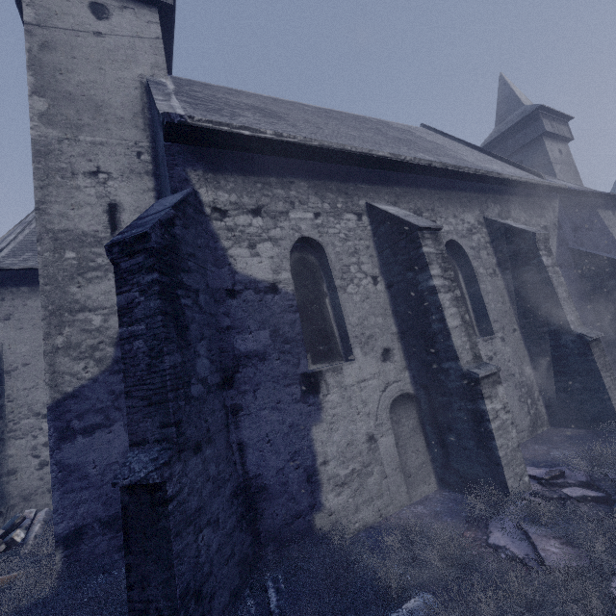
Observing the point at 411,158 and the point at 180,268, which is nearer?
the point at 180,268

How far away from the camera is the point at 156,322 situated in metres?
3.72

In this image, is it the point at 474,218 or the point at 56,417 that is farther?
the point at 474,218

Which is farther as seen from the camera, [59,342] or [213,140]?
[59,342]

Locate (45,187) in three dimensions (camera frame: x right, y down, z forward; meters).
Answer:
(-5.62, -2.59, 6.61)

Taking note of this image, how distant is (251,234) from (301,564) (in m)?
5.26

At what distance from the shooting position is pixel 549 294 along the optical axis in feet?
25.8

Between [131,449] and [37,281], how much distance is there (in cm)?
902

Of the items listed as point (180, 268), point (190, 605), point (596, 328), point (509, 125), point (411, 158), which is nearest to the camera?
point (190, 605)

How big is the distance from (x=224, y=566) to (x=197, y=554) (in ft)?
2.07

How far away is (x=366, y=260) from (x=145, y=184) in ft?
18.6

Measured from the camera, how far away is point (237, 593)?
3893 millimetres

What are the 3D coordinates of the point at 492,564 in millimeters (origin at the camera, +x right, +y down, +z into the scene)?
(2137, 2973, 3570)

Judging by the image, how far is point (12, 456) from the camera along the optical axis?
8.40 m

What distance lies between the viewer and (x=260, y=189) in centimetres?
602

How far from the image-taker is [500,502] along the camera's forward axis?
16.2 ft

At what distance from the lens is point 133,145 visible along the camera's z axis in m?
7.64

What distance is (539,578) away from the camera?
3270 millimetres

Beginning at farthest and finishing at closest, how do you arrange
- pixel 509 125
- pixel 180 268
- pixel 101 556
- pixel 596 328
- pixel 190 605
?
pixel 509 125 → pixel 596 328 → pixel 101 556 → pixel 180 268 → pixel 190 605

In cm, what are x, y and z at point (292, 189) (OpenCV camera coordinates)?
(-33, -245, 635)

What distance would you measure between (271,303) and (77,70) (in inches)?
309

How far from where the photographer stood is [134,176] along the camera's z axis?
7461mm

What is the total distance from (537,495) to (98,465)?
7.47m
